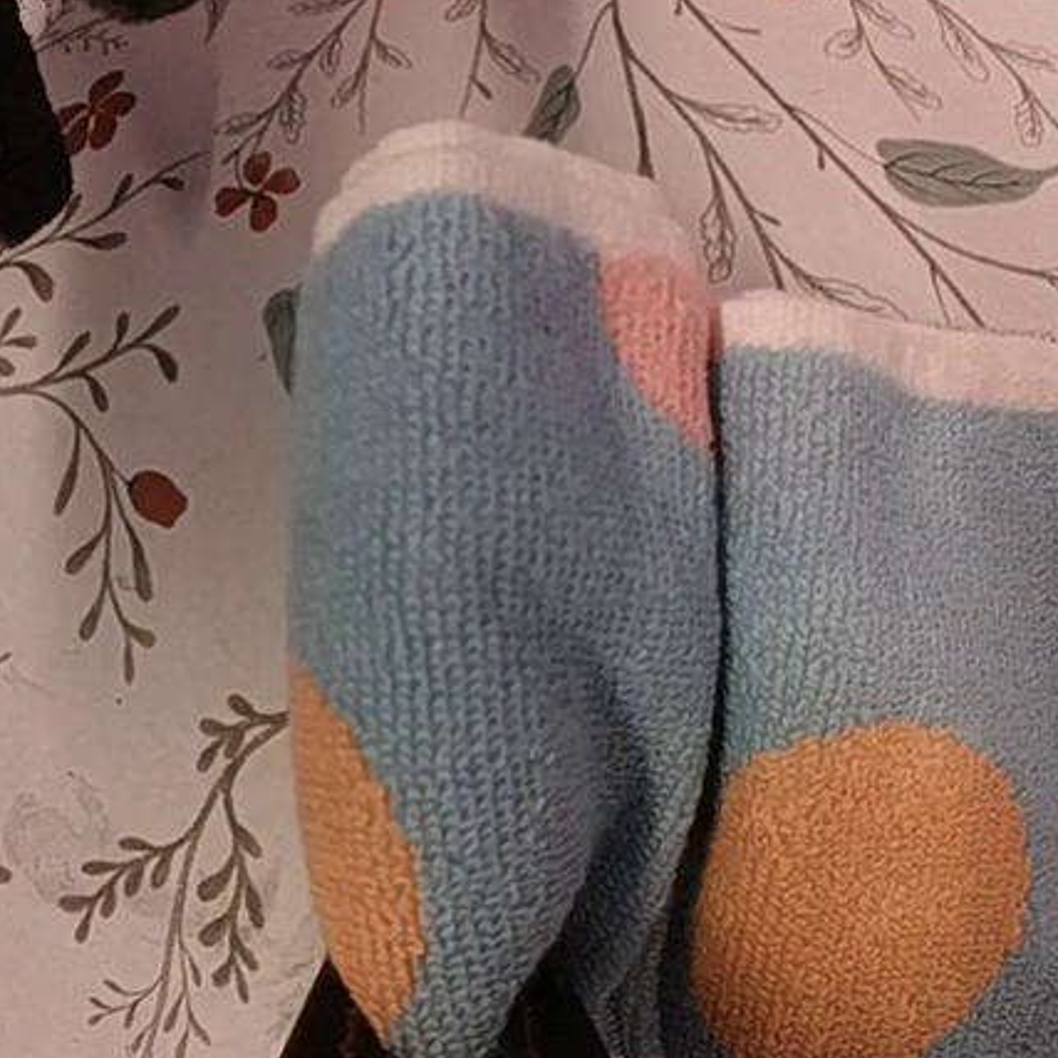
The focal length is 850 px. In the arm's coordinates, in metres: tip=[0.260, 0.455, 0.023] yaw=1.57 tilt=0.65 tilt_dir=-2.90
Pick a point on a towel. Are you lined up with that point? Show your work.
Towel: pixel (756, 652)
Going straight down, the gripper lands at: (463, 918)
Gap right in the image ≈ 0.037 m
Gap up in the image ≈ 0.035 m
Image right, in the arm's axes = (cos(yaw), sin(yaw)) = (cos(1.57), sin(1.57)) = (0.001, 1.000)
Image up, in the arm's axes = (-sin(yaw), cos(yaw)) = (-1.000, 0.001)
Move = gap right × image right + gap up × image up = 0.037 × (0.001, 1.000) + 0.035 × (-1.000, 0.001) = (-0.035, 0.037) m
Goal = tip + move = (0.260, 0.455) + (-0.035, 0.037) = (0.225, 0.492) m
Distance to move = √((-0.035)² + 0.037²) = 0.051 m
Lined up (within 0.02 m)? 0.051 ≥ 0.02, so no
